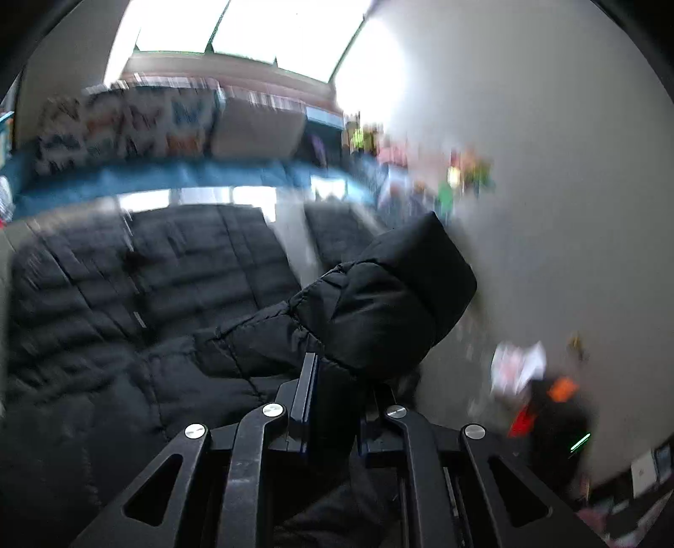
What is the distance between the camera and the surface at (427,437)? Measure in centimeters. 6.1 cm.
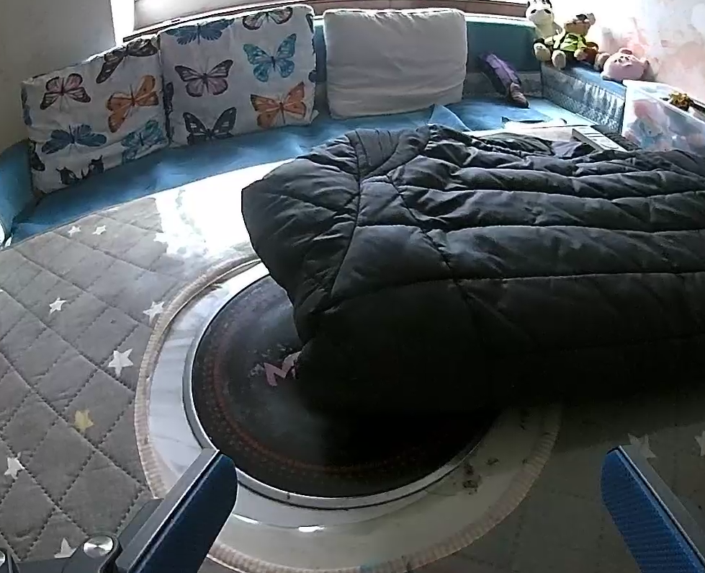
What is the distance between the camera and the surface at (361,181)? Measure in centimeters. 33.1 cm.
